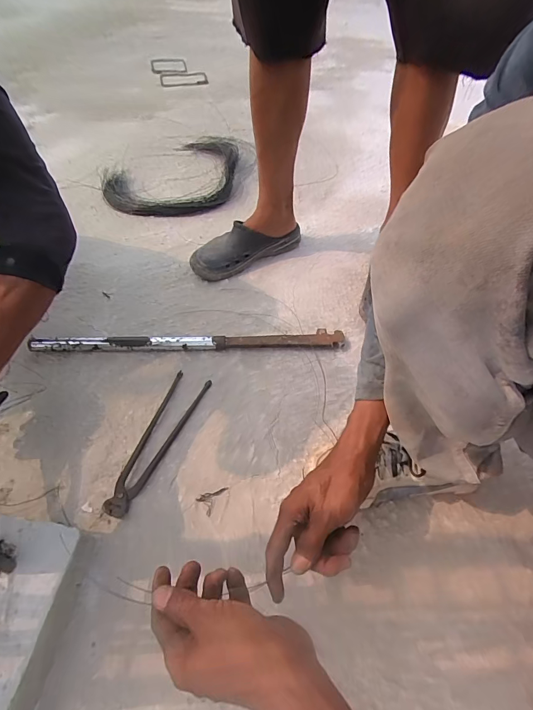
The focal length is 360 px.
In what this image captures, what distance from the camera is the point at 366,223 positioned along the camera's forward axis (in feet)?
3.203

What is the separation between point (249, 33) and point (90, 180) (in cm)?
73.6

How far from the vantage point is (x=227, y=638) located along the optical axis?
0.875ft

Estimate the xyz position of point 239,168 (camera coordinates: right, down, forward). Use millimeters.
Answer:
(-85, -586, 1145)

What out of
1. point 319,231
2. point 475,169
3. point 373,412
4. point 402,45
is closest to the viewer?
point 475,169

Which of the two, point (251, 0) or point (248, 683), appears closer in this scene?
point (248, 683)

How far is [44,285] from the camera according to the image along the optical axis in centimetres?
44.4

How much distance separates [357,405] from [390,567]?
224mm

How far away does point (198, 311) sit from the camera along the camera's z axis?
0.758 m

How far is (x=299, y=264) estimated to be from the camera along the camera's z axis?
0.857m

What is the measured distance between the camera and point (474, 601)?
43.8cm

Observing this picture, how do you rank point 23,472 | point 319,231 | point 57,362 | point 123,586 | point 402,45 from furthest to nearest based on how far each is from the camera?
1. point 319,231
2. point 57,362
3. point 23,472
4. point 402,45
5. point 123,586

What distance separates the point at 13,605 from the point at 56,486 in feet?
0.542

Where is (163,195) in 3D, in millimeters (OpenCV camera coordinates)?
(-308, -479, 1092)

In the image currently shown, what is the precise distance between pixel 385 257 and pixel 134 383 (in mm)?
545

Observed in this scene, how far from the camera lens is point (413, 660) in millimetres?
403

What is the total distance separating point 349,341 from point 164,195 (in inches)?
29.89

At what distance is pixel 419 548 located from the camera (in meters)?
0.471

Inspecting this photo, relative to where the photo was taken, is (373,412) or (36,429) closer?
(373,412)

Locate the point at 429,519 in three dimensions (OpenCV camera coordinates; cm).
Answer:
(22.1, 22.4, 49.5)

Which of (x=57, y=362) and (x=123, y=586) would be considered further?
(x=57, y=362)

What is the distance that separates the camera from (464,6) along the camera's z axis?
432 millimetres

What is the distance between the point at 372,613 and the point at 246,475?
0.744ft
